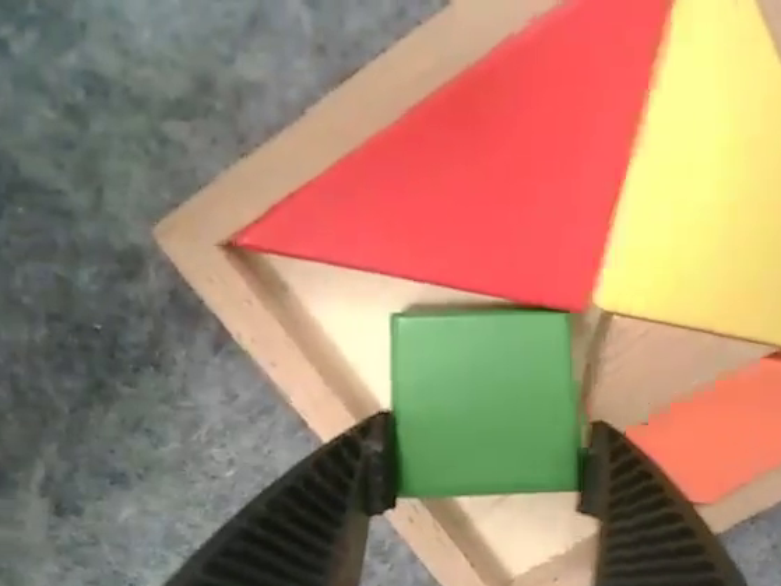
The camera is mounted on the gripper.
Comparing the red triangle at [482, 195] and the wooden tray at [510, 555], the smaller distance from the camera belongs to the red triangle.
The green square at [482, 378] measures 3 centimetres across.
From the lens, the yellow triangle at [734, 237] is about 12 centimetres away.
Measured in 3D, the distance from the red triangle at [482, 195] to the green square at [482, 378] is 3 centimetres.
